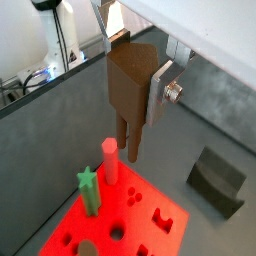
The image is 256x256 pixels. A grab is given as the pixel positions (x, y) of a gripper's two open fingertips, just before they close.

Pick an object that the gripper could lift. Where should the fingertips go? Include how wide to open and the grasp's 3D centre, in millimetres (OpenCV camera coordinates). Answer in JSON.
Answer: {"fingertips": [[75, 194], [102, 181]], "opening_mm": 55, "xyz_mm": [-70, 86, 307]}

